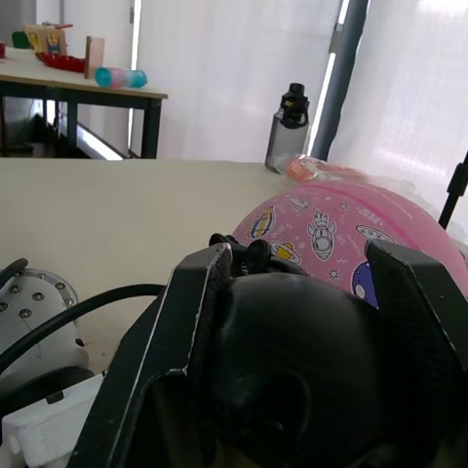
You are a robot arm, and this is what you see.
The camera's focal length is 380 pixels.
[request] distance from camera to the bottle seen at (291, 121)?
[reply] 35.2 in from the camera.
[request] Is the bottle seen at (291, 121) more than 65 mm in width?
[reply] Yes.
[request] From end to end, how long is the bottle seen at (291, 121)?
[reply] Somewhere around 8.6 in.
